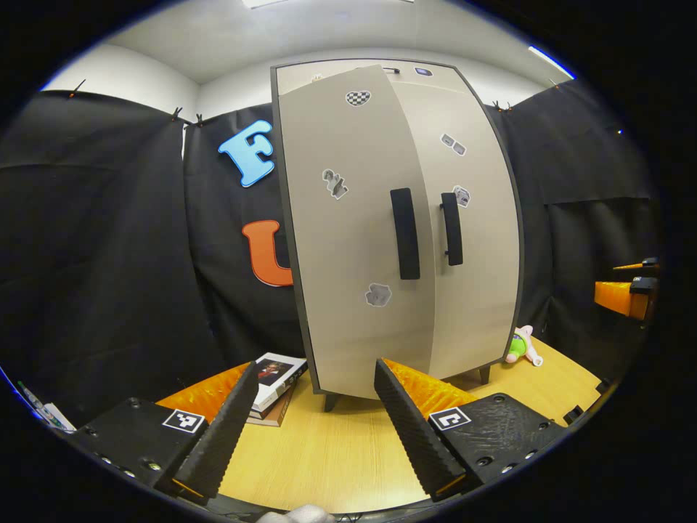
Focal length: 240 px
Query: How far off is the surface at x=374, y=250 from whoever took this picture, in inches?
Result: Approximately 14.3 inches
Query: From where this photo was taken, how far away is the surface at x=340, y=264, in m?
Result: Approximately 0.389 meters
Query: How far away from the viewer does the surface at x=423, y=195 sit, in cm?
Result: Approximately 31.6 centimeters
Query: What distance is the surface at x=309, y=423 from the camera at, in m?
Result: Approximately 0.428 meters
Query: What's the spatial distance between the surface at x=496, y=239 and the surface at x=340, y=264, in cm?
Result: Approximately 28.5 centimeters
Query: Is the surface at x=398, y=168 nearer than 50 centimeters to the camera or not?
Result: Yes
